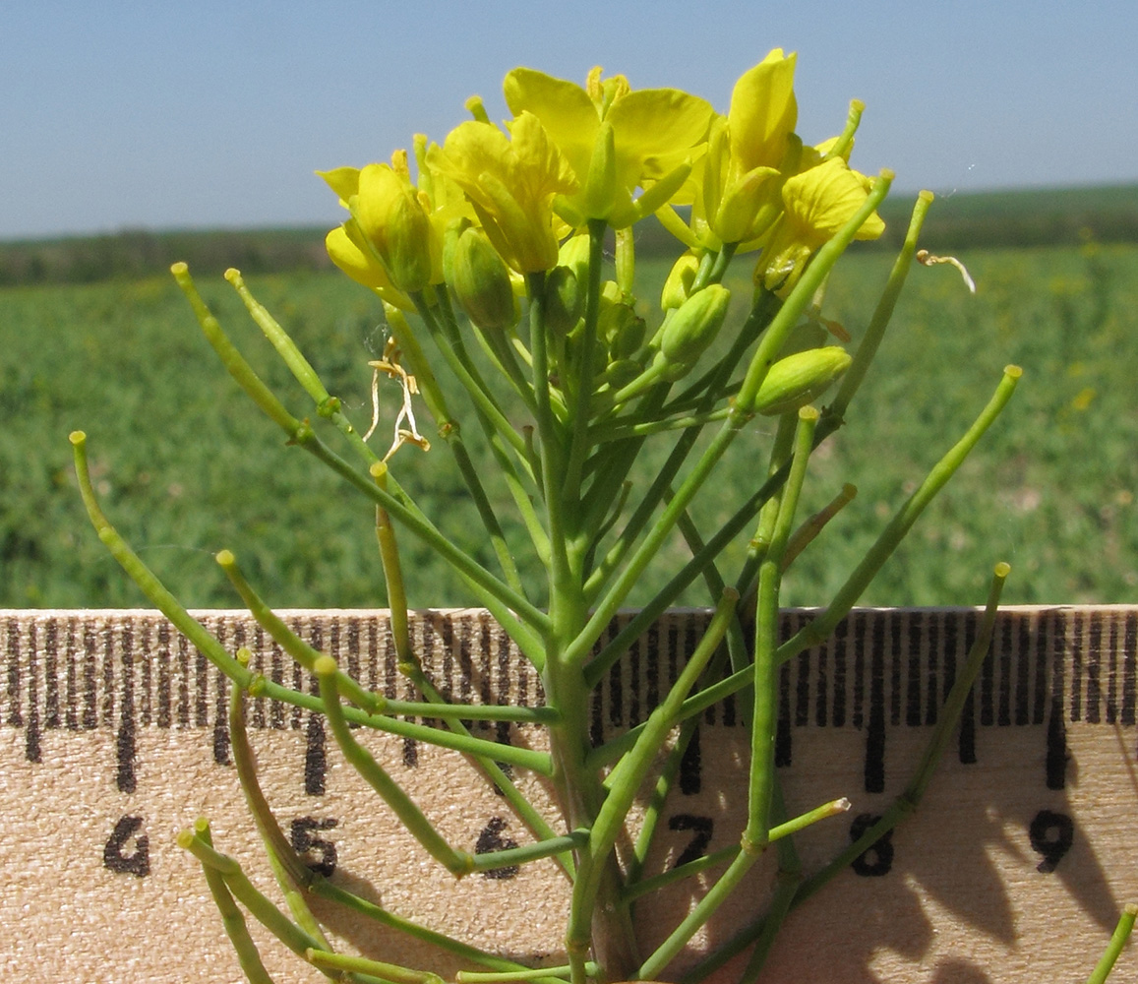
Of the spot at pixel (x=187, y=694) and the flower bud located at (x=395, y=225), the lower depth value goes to the flower bud located at (x=395, y=225).
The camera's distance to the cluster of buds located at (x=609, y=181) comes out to 8.5 cm.
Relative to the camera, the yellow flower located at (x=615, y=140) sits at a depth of 8.7 cm.
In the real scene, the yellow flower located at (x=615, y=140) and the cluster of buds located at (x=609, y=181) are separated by 0.3 cm, point to point.
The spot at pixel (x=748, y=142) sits 9.0 cm from the camera.
